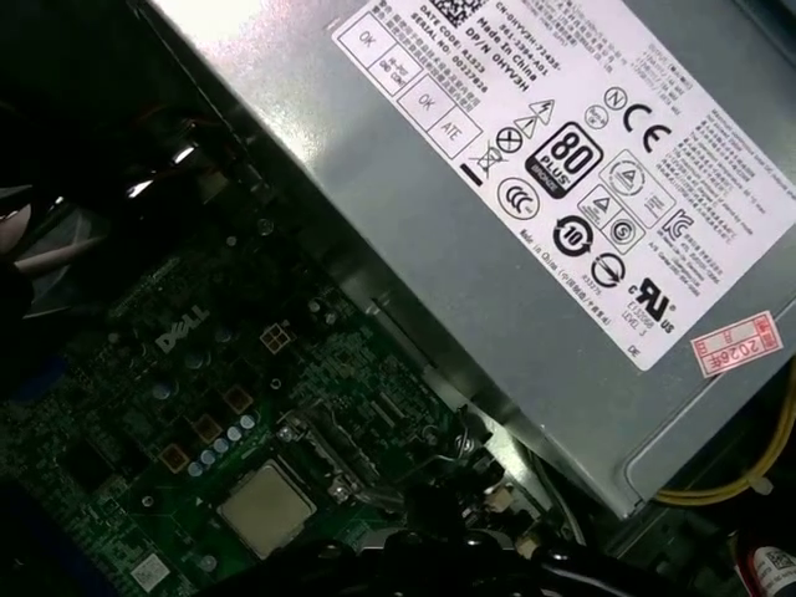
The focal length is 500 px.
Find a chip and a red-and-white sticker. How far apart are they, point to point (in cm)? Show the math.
Chip: pixel (266, 510), depth ≈ 21.2 cm
Red-and-white sticker: pixel (750, 338), depth ≈ 8.3 cm
Offset in the image plane ≈ 14.3 cm
Depth offset = 21.2 − 8.3 = 12.9 cm
Total distance = √(offset in the image plane² + depth offset²) = √(14.3² + 12.9²) = 19.3 cm
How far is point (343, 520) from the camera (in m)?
0.218
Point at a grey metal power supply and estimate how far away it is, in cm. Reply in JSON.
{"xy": [531, 276], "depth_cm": 8.2}
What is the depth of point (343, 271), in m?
0.224
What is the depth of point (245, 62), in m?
0.082
